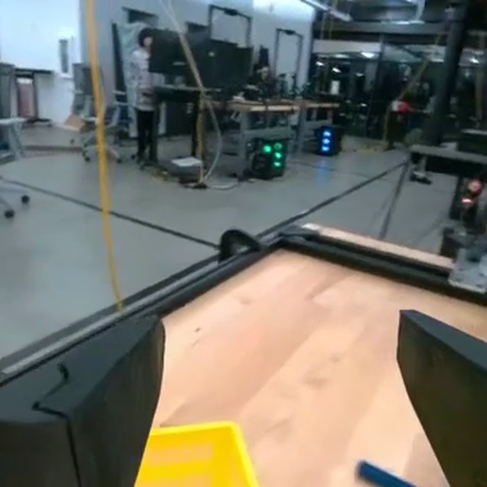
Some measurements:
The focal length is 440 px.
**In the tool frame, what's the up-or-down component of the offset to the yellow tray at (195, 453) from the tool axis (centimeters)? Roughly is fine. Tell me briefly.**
The yellow tray is 18 centimeters down.

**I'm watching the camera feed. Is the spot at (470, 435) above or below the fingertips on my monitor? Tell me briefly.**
The spot at (470, 435) appears below the fingertips in the photo.

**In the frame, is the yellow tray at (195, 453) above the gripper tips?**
No.

